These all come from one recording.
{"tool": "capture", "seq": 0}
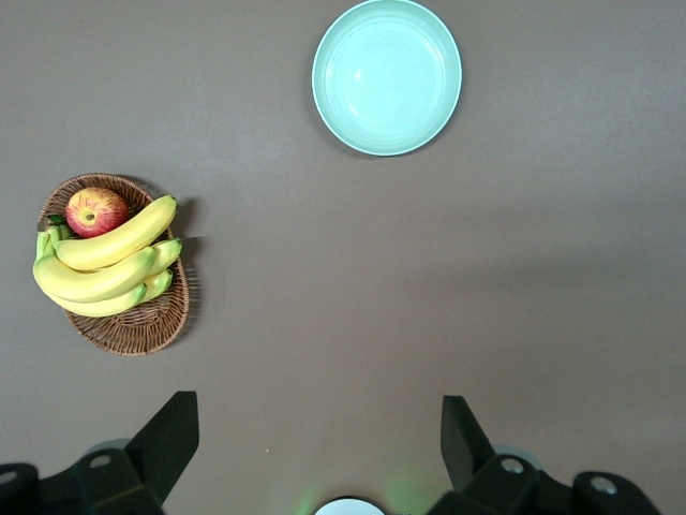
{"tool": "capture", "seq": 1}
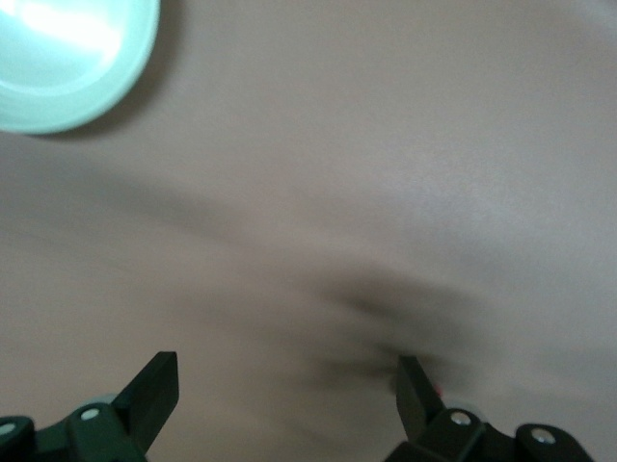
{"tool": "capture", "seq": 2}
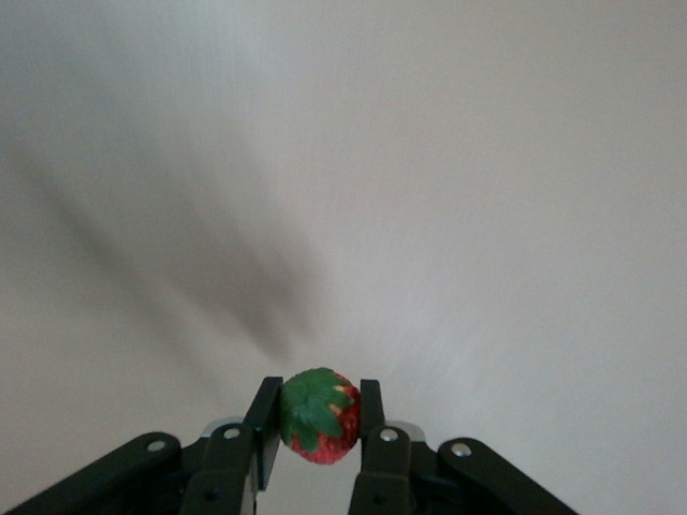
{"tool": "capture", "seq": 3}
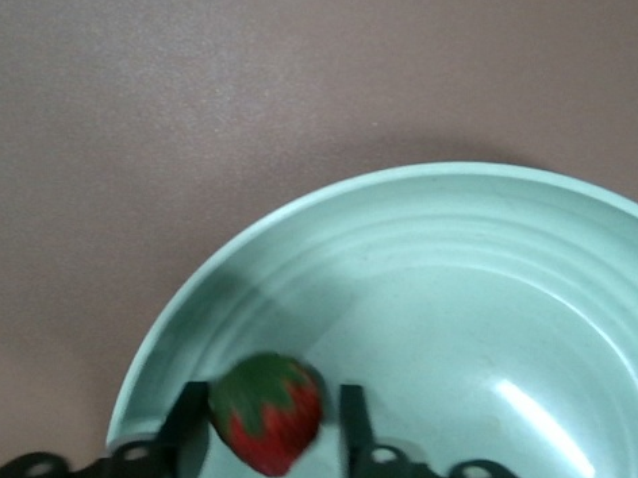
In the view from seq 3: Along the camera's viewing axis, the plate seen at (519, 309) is 6.4 inches out.
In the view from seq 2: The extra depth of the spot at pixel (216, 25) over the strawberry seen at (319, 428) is 2.2 inches.
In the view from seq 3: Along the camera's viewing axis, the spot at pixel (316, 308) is 6.4 inches out.
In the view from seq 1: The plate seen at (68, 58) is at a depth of 10.8 inches.
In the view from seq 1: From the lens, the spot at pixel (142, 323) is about 13.2 inches away.
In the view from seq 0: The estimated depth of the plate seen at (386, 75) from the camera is 22.4 inches.
